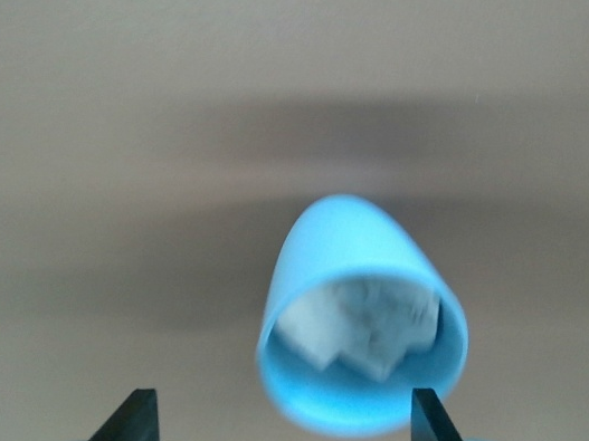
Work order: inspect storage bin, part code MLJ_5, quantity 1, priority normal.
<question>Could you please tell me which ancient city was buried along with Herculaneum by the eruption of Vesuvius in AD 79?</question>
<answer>Pompeii</answer>
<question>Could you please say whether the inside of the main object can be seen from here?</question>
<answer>Yes, it can.</answer>
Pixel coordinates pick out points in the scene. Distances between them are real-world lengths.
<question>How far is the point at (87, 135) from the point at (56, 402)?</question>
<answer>Roughly 19.9 centimetres in a straight line.</answer>
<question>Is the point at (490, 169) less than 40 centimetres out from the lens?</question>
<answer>Yes</answer>
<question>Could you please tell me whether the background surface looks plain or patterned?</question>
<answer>The background surface looks plain, with only soft, blurry shadows across it.</answer>
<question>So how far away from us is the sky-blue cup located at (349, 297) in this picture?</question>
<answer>The depth is 18.6 centimetres.</answer>
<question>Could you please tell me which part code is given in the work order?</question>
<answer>The part code given in the work order is MLJ_5.</answer>
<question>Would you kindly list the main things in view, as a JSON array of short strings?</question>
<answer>["blue cup", "white crumpled material", "dark gripper fingers", "plain greyish surface"]</answer>
